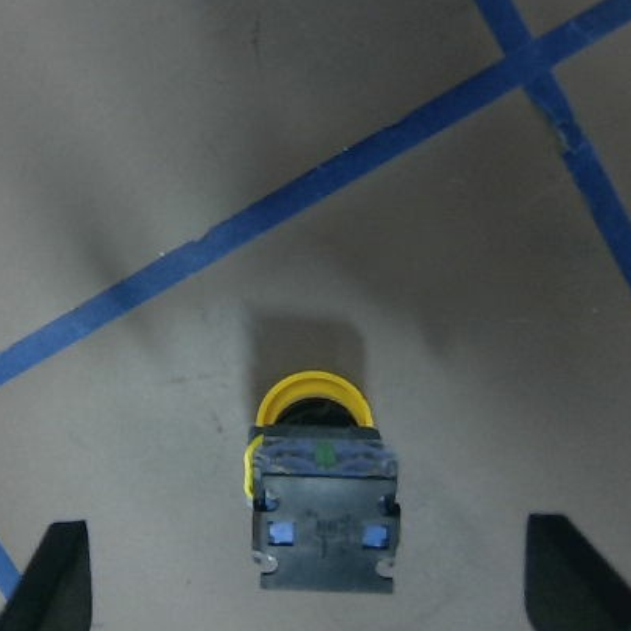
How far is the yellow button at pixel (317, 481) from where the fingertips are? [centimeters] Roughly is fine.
Approximately 2 cm
